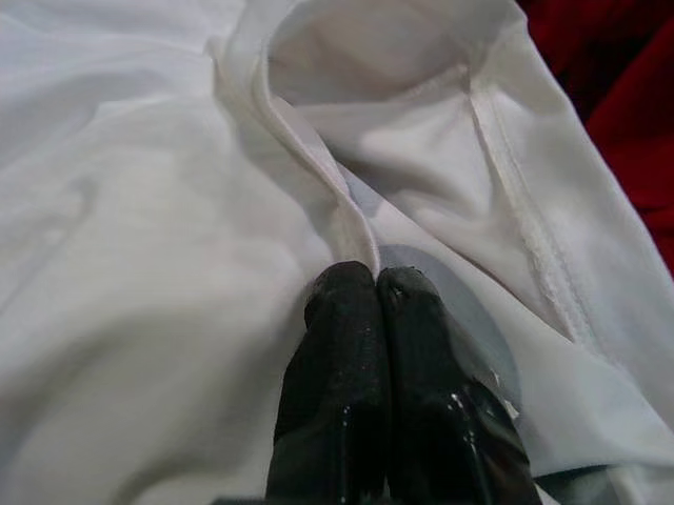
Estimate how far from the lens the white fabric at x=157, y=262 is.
9.8 cm
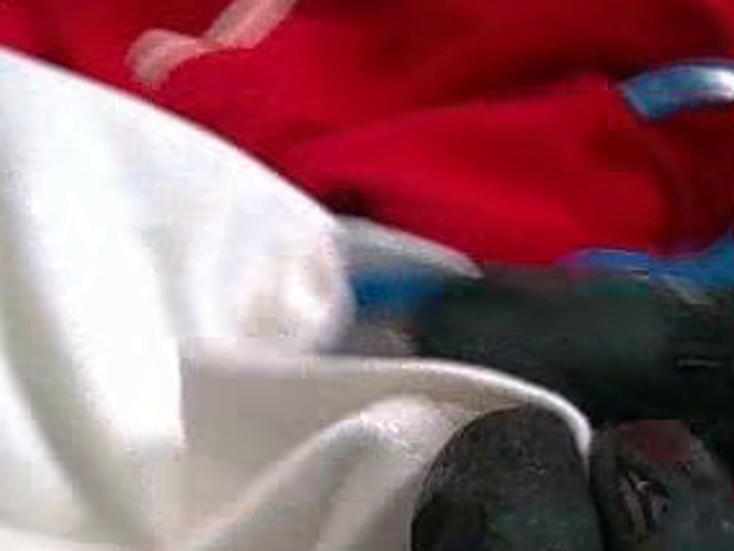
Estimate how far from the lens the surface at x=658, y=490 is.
7.3 cm
